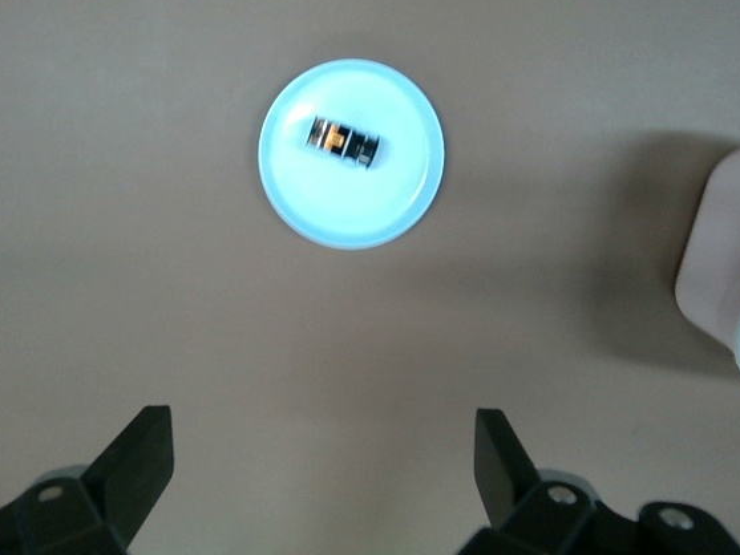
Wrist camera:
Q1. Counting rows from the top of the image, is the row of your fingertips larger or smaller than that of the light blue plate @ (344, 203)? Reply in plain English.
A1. The row number is larger for the fingertips.

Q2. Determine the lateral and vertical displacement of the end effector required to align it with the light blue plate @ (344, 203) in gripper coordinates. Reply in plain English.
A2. The sideways and vertical offset from the gripper's axis to the light blue plate @ (344, 203) is 0.002 metres left and 0.069 metres up.

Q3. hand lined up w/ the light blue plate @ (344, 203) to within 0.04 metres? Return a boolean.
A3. False

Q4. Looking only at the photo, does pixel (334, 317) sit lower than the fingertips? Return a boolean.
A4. False.

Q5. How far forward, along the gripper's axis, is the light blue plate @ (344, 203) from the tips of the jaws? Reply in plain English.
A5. Projected onto the approach axis, the distance from the fingertips to the light blue plate @ (344, 203) comes to 0.378 metres.

